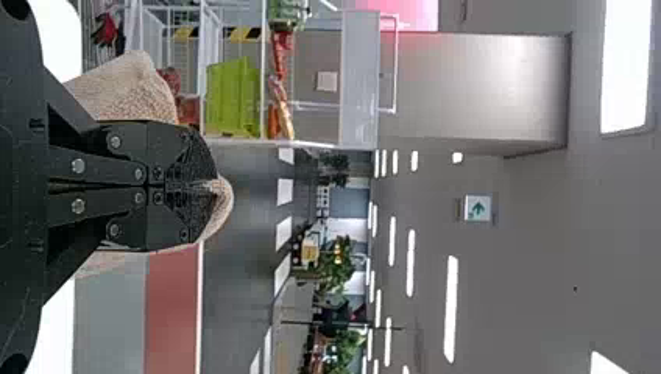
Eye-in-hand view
Q: The spot at column 568, row 172 vs the spot at column 404, row 352: is the first one nearer the camera? (yes/no)
A: Yes
Q: How far away does the spot at column 618, row 114 sit from the point where this was shot in m?
A: 1.73 meters
Q: i need the depth for the spot at column 286, row 226
Answer in m.
A: 7.88 meters
